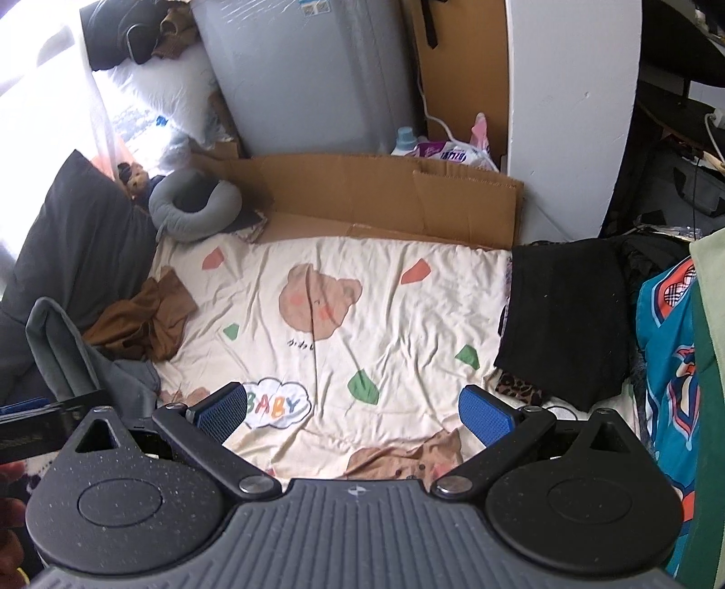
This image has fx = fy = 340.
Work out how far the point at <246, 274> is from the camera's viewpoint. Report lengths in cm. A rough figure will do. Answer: around 87 cm
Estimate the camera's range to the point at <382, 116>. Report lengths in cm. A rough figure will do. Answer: around 75 cm
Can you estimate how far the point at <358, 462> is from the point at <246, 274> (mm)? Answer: around 573 mm
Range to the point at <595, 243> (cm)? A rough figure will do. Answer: around 58 cm
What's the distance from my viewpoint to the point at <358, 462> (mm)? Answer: around 545 mm
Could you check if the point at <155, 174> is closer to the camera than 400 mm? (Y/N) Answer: N
